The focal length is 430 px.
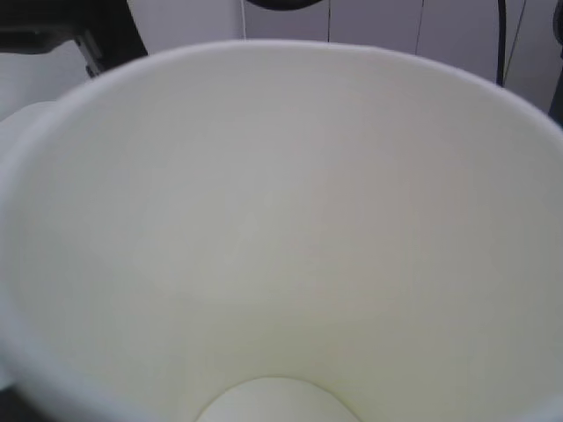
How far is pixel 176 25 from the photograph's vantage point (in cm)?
89.0

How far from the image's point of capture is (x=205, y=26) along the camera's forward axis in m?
0.976

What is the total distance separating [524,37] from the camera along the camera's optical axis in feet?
3.314

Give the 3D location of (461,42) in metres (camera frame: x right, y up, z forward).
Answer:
(0.456, 0.392, 1.108)

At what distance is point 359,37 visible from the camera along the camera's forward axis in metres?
1.104

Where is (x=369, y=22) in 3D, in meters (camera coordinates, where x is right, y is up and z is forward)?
(0.220, 0.435, 1.084)

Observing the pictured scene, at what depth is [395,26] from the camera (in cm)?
108.7

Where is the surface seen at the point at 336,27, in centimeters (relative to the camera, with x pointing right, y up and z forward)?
(13.8, 42.7, 109.6)

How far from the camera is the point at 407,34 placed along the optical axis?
109.5 cm

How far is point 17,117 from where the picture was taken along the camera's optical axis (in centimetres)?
61.0

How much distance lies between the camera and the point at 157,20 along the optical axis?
0.839m

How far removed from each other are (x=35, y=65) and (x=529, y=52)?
1.022 m

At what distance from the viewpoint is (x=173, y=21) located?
880mm
